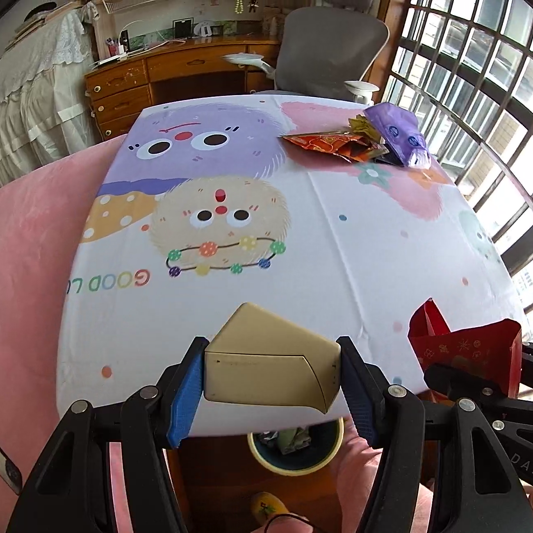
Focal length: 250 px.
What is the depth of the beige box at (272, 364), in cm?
10.9
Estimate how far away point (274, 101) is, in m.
0.480
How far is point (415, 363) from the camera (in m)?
0.220
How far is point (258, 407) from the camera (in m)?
0.197
